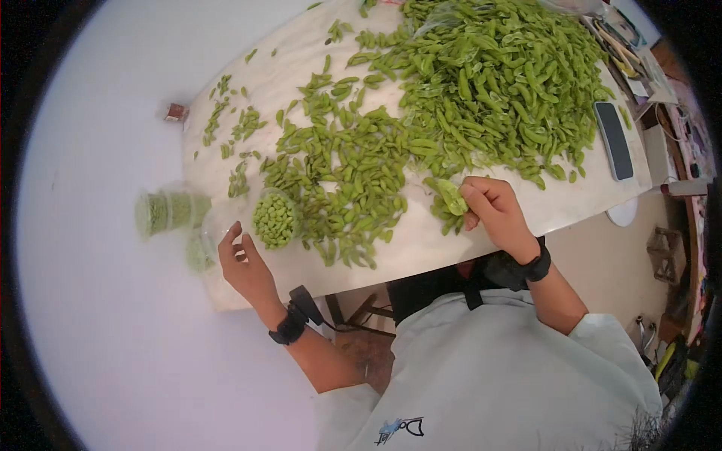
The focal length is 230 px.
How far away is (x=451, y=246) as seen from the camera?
0.347 meters

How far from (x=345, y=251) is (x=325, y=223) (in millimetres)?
59

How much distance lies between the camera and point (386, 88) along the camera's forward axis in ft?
1.137

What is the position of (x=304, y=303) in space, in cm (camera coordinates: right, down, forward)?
(-10.7, 10.8, 35.1)

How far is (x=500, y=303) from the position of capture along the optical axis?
1.260 feet

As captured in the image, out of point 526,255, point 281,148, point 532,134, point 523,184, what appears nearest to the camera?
point 526,255

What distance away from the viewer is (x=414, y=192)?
36.4cm

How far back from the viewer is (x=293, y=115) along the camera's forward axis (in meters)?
0.398

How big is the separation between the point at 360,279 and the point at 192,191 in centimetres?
53.5

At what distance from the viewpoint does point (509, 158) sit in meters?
0.295

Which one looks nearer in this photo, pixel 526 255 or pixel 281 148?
pixel 526 255

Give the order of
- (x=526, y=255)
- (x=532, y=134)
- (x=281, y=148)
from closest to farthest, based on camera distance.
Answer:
(x=526, y=255), (x=532, y=134), (x=281, y=148)

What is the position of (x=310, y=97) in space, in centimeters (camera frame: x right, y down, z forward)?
(-11.5, -26.9, 37.8)

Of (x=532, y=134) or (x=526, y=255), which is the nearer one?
(x=526, y=255)

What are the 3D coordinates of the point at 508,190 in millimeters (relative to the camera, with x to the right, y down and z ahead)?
(154, -52, 224)

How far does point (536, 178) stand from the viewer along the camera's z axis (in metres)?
0.296

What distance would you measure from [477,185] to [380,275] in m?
0.216

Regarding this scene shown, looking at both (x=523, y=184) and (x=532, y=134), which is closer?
(x=532, y=134)

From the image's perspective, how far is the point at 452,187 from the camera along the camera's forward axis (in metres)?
0.247

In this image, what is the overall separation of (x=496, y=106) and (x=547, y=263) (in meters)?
0.229

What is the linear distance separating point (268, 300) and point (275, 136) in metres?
0.321

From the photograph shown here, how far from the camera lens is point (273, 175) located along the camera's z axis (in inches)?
16.47

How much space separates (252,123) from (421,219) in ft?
1.386
